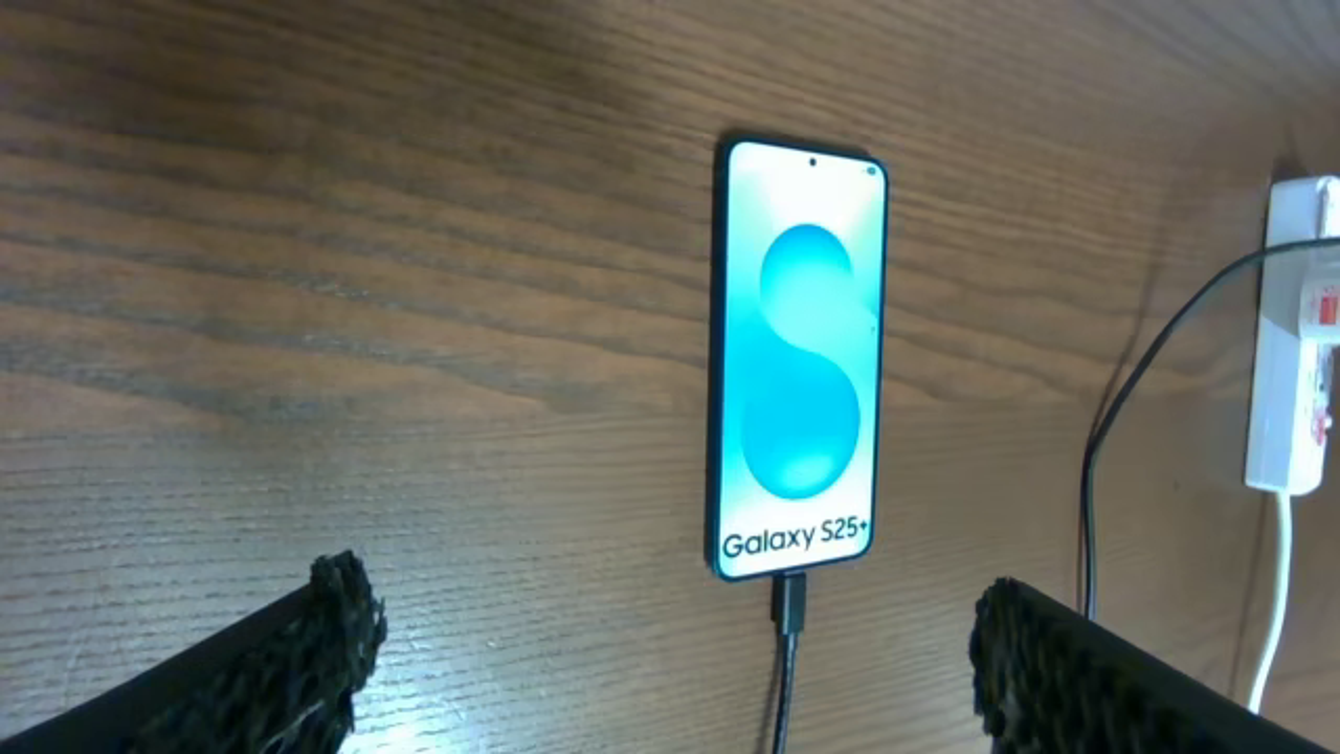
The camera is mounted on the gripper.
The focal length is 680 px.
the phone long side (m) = 0.16
